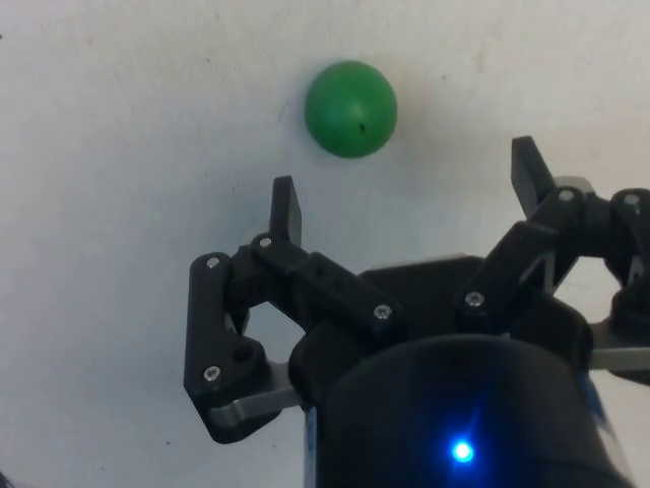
Input: Depth reading at the spot at pixel [491, 31] in centimetres? Write numbers in words.
Output: Twenty-eight centimetres
Input: If you measured straight from the spot at pixel [578, 122] to the spot at pixel [491, 31] with a ruler, what would you get in centimetres? Write numbers in words.
Output: Seven centimetres
Input: Does the spot at pixel [425, 256] lie farther from the camera than the spot at pixel [40, 382]? True or false?
Output: False
Input: How far back from the lens is the spot at pixel [506, 219] in centimetres? Write numbers in words.
Output: Thirty-five centimetres
